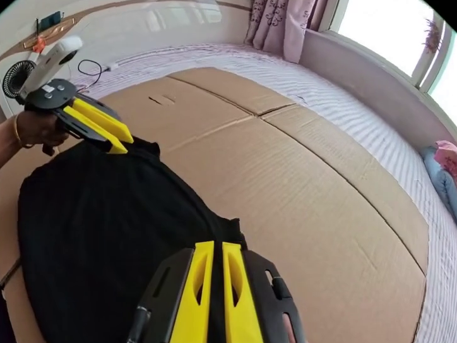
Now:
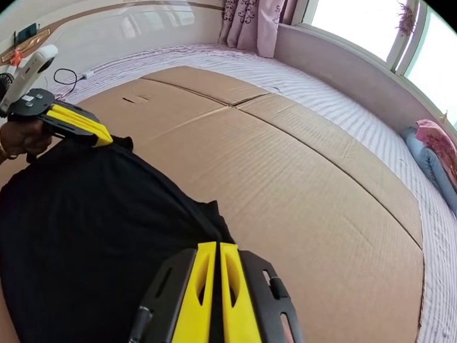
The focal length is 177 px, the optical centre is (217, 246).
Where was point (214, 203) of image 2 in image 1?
[237, 220]
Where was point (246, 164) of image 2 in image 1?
[268, 181]
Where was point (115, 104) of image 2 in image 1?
[140, 103]
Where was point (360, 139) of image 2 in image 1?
[379, 158]
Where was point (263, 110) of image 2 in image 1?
[287, 122]
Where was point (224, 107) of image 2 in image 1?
[249, 117]
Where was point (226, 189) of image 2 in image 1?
[248, 206]
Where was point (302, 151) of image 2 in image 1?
[321, 170]
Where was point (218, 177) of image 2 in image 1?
[240, 192]
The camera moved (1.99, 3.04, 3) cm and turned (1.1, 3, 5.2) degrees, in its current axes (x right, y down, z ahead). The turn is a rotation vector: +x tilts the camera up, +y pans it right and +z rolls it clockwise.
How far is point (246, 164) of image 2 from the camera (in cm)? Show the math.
Same point in image 1: (268, 181)
Lens distortion: too large to triangulate
Depth ≈ 38.6 cm
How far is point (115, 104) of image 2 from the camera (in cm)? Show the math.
Same point in image 1: (140, 103)
Lens distortion: too large to triangulate
Depth ≈ 49.9 cm
